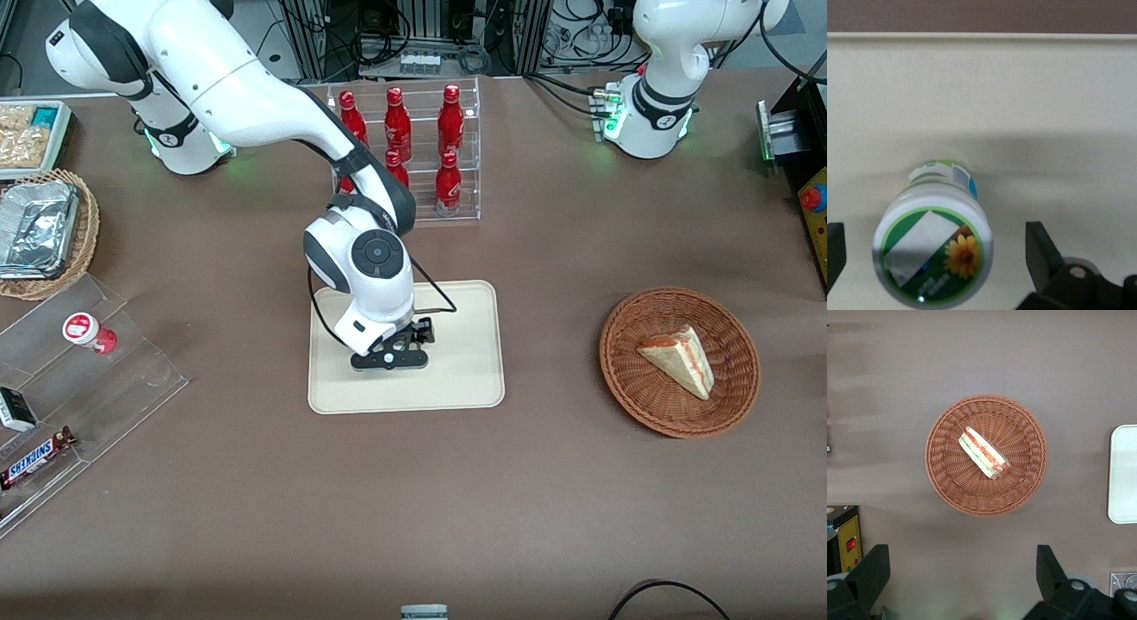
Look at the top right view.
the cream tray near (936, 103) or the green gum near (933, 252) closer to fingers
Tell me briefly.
Should be the green gum.
